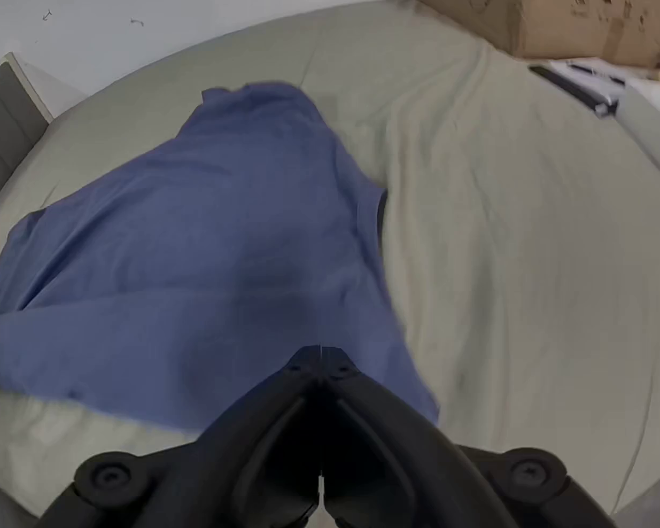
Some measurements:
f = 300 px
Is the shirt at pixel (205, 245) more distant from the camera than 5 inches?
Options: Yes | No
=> Yes
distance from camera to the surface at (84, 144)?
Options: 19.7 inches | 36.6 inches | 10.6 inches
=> 19.7 inches
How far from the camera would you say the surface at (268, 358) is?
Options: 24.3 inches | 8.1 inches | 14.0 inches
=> 8.1 inches
